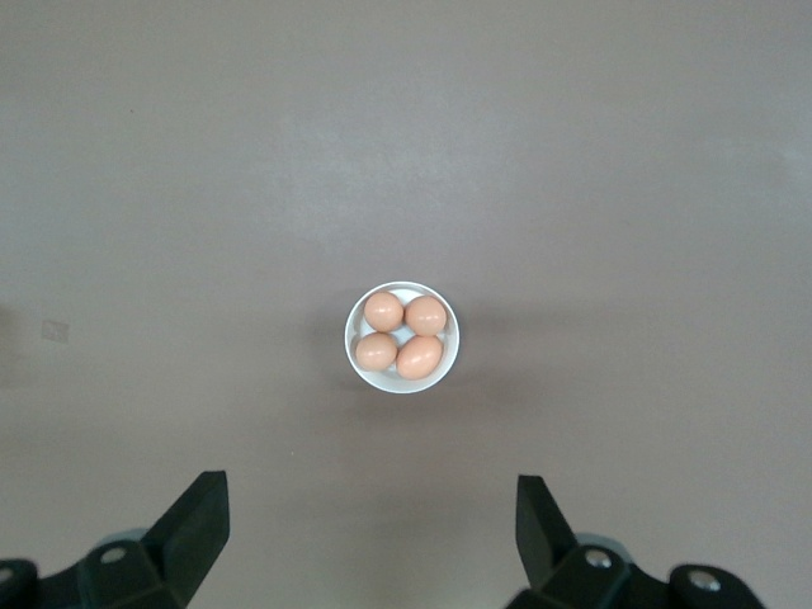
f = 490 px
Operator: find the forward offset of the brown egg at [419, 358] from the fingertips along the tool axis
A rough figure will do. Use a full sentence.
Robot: Along the tool axis, the brown egg at [419, 358] sits beyond the tool tip by 35 cm.
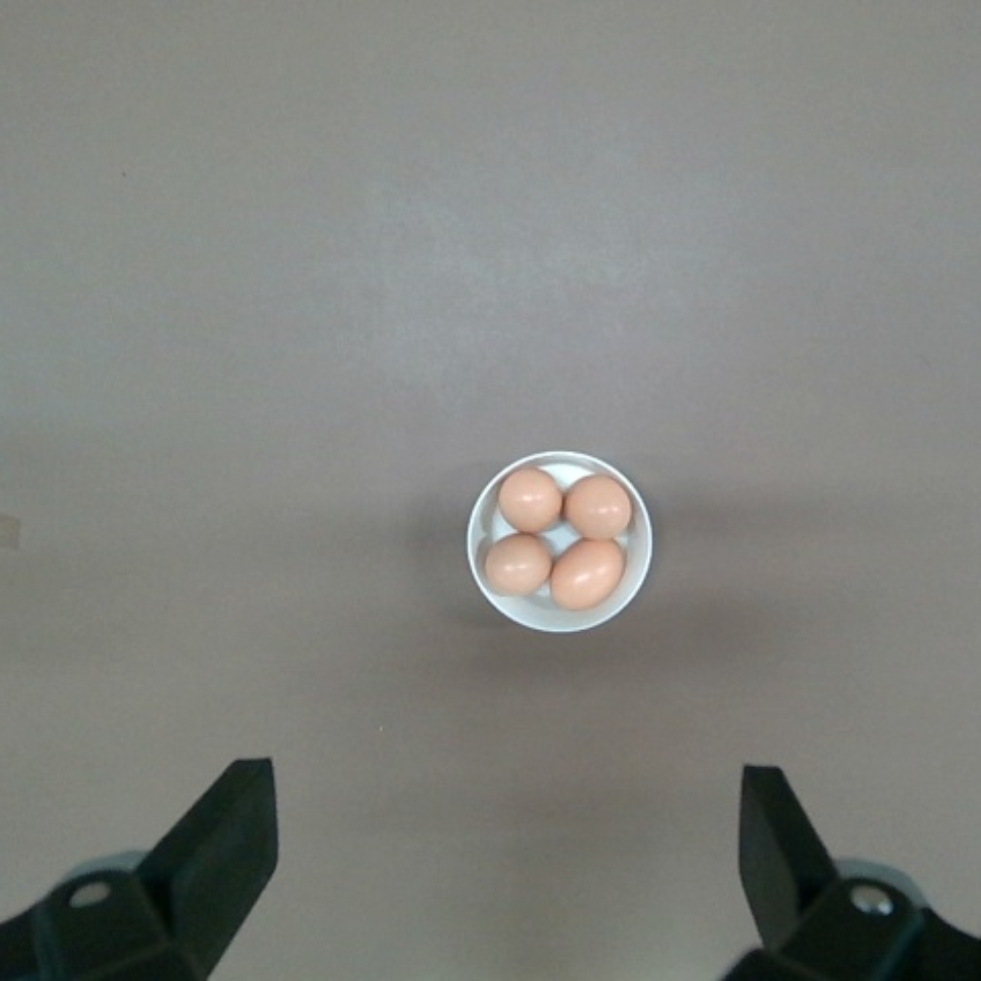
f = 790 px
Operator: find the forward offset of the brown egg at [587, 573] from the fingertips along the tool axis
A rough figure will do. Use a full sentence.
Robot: Along the tool axis, the brown egg at [587, 573] sits beyond the tool tip by 34 cm.
